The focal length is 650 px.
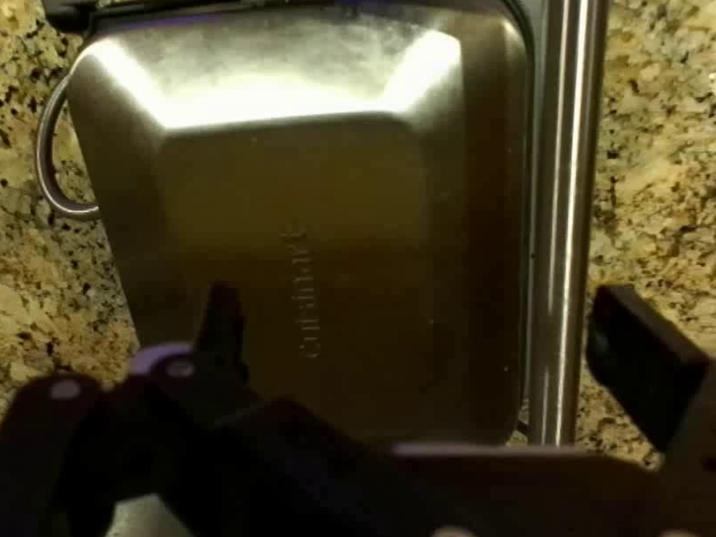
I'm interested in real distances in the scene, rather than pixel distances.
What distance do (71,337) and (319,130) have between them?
395 millimetres

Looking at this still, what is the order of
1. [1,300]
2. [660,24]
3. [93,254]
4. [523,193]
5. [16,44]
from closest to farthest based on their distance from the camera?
1. [523,193]
2. [660,24]
3. [16,44]
4. [93,254]
5. [1,300]

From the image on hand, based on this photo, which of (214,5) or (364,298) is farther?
(364,298)

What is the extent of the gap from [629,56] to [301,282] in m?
0.246

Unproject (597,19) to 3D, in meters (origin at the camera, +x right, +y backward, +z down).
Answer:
(0.077, -0.218, -0.081)

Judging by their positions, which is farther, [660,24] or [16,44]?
[16,44]

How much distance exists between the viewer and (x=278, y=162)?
0.301 metres

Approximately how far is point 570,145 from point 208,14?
17.3 centimetres

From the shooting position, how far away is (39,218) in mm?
515

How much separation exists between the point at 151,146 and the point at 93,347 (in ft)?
1.104

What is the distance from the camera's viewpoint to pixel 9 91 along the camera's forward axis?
0.461 metres

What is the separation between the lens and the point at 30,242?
1.734 ft

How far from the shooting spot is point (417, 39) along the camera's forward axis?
0.282 metres

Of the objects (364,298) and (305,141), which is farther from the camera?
(364,298)

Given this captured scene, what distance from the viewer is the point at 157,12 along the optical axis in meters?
0.309

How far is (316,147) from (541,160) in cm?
10.3

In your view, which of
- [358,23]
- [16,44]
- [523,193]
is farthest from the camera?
[16,44]

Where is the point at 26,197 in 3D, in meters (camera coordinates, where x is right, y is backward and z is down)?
(-0.271, -0.507, -0.058)

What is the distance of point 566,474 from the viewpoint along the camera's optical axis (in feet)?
0.312

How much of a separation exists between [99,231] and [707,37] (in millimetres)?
445

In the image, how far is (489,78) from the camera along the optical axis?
29.0 centimetres

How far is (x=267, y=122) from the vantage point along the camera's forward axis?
0.293 m

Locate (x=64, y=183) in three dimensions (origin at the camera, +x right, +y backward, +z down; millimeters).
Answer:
(-232, -491, -67)
